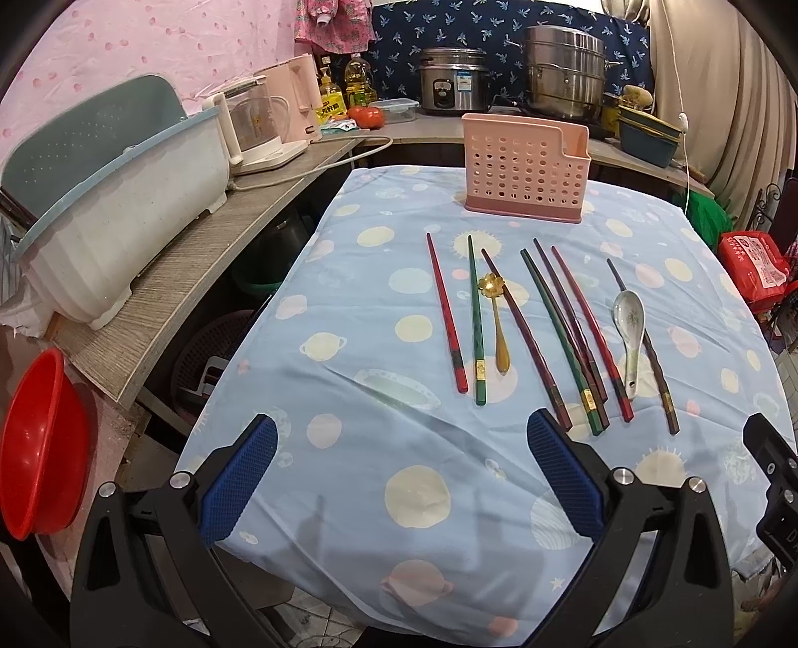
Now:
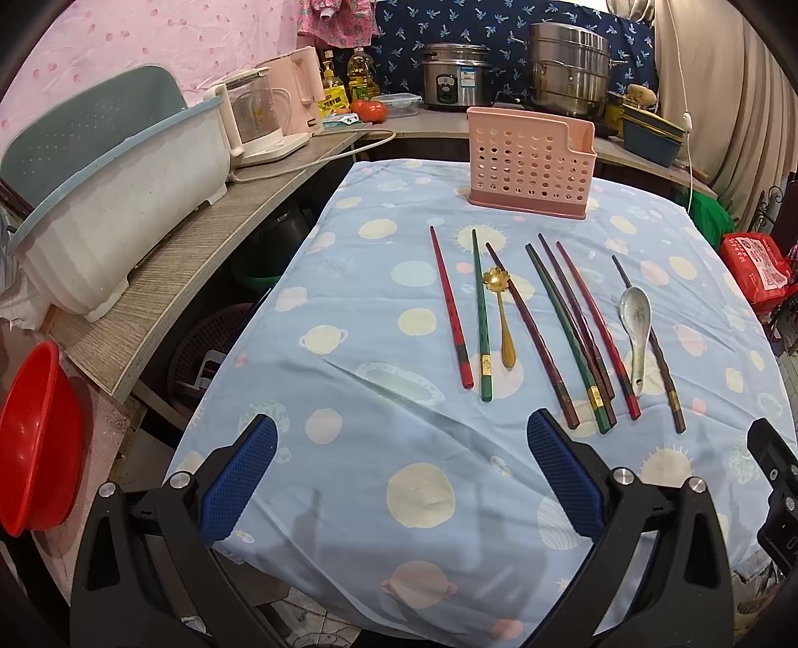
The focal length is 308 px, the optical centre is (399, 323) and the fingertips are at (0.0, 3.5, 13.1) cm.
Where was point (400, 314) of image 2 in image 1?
[397, 321]
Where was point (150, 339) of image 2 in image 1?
[154, 347]
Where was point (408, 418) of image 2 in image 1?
[405, 423]
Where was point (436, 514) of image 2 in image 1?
[433, 515]
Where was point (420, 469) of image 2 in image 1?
[417, 472]
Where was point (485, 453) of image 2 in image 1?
[480, 456]
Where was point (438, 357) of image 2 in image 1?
[434, 363]
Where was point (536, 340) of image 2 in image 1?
[530, 345]
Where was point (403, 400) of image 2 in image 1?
[401, 405]
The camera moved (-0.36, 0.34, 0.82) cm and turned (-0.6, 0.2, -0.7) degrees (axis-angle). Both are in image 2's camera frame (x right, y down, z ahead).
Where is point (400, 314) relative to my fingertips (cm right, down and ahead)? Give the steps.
Match in image 1: (397, 321)
Lens distortion: small
Corrected for the turn = (397, 321) rotated by (0.6, -0.2, 0.7) degrees = (396, 318)
Parallax in x = 396 - 400 = -4 px, too small to triangulate
Estimated depth ≈ 29.4 cm
Right of the camera = (x - centre x) · depth / focal length = (400 - 399) · 29.4 / 308 = 0.1 cm
Down from the camera = (y - centre y) · depth / focal length = (314 - 323) · 29.4 / 308 = -0.9 cm
From the fingertips = (right, down, depth) - fingertips = (0.1, -0.9, 29.4) - (0.0, 3.5, 13.1) = (0.1, -4.4, 16.3) cm
Between the fingers? no
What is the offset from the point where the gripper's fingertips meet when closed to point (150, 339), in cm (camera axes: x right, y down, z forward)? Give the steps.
Match in image 1: (154, 347)
Lens distortion: too large to triangulate
Estimated depth ≈ 22.9 cm
Right of the camera ≈ -24.6 cm
Down from the camera ≈ 1.6 cm
From the fingertips = (right, down, depth) - fingertips = (-24.6, 1.6, 22.9) - (0.0, 3.5, 13.1) = (-24.6, -1.9, 9.8) cm
Between the fingers? no
